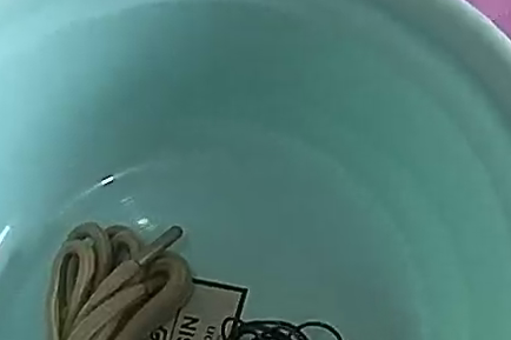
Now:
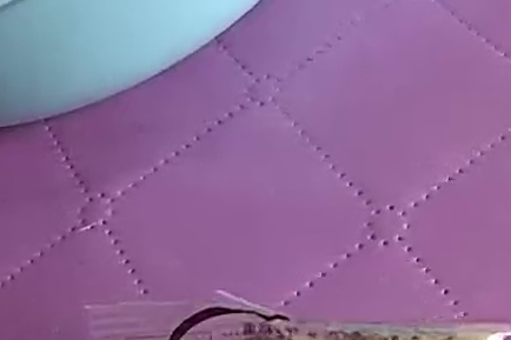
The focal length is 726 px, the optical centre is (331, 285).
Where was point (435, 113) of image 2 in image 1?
out of view
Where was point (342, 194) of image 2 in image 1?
out of view
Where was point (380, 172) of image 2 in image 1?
out of view
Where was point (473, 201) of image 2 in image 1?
out of view
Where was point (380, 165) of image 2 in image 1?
out of view
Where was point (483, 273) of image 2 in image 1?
out of view
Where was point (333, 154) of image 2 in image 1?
out of view
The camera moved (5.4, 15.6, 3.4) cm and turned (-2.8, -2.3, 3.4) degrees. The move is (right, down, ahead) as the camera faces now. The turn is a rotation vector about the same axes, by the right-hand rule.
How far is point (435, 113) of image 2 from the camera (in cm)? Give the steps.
In image 1: out of view, so can't triangulate
Depth by eye: about 19.7 cm
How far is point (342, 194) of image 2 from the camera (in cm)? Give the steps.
In image 1: out of view, so can't triangulate
Depth by eye: about 19.2 cm
